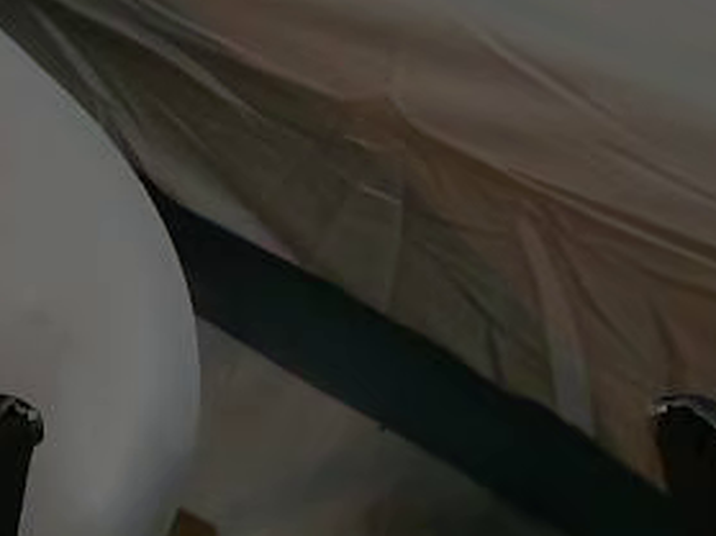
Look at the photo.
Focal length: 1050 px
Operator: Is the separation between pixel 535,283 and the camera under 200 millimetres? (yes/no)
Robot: no
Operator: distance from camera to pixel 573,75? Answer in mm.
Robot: about 401 millimetres
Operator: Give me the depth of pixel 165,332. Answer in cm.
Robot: about 36.7 centimetres
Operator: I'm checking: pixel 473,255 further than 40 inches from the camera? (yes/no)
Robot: no
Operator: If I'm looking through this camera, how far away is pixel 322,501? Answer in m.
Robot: about 0.804 metres
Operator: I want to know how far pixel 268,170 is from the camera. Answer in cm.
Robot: about 52.2 centimetres
